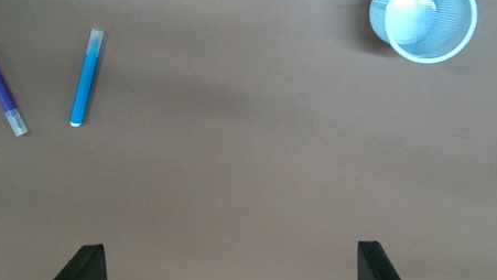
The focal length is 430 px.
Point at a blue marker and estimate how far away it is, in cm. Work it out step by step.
Position in the image: (77, 115)
Endpoints: (75, 125), (98, 30)
Size in the image = √((98 − 75)² + (125 − 30)²) = 98 px
True size ≈ 12.9 cm
Distance from the camera = focal length × true size / size in the image = 430 × 12.9 / 98 = 56.6 cm
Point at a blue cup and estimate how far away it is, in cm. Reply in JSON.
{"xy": [425, 12], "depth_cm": 50.0}
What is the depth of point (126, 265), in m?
0.611
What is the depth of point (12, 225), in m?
0.607
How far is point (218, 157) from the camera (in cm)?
56.4
